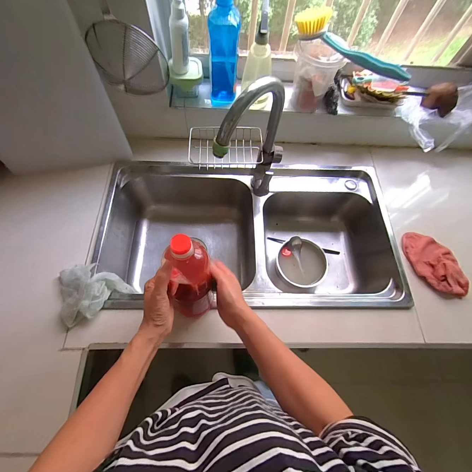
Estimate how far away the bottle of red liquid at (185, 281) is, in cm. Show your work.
Edges: (184, 234), (195, 317)
Physical span ≈ 15.9 cm
Span in the image = √((195 - 184)² + (317 - 234)²) = 84 px
Focal length ≈ 240 px
Distance = focal length × physical span / span in the image = 240 × 15.9 / 84 = 45.4 cm
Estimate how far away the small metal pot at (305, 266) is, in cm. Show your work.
Edges: (275, 262), (328, 262)
Physical span ≈ 16.7 cm
Span in the image = 328 - 275 = 53 px
Distance = focal length × physical span / span in the image = 240 × 16.7 / 53 = 75.6 cm
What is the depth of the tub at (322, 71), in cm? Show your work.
Edges: (314, 39), (314, 111)
Physical span ≈ 18.9 cm
Span in the image = 111 - 39 = 72 px
Distance = focal length × physical span / span in the image = 240 × 18.9 / 72 = 63.0 cm
